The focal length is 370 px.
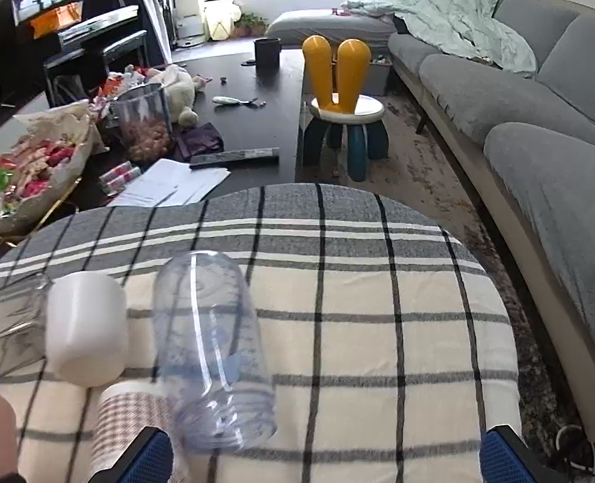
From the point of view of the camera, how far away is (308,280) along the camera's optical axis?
1.018 feet

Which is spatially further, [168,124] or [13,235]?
[168,124]

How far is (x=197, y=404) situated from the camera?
0.185 metres

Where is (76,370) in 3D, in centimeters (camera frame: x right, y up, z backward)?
(-16.0, -8.1, -21.9)

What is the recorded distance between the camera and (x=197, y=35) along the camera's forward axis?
12.945 ft

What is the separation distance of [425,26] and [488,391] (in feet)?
6.513

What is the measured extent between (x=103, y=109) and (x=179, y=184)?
1.319 feet

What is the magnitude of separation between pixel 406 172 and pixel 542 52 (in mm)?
1042

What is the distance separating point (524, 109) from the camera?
0.930 meters

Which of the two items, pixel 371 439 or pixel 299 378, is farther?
pixel 299 378

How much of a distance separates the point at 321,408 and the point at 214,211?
0.782 feet

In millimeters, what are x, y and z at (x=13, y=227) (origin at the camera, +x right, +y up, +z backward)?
(-450, 53, -465)

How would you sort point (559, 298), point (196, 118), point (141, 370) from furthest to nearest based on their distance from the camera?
point (196, 118)
point (559, 298)
point (141, 370)

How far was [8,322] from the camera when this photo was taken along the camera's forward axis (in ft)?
0.774

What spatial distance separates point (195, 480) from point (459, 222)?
1.154 meters

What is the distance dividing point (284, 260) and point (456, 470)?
221 millimetres

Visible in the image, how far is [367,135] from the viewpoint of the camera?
1369 mm

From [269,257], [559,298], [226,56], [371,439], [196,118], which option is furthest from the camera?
[226,56]

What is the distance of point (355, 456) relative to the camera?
0.658 feet

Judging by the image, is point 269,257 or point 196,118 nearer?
point 269,257

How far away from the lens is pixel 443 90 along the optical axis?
114.8 cm

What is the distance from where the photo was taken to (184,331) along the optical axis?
21.4 centimetres

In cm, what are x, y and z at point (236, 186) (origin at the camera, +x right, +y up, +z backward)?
(-9.8, 9.1, -58.8)
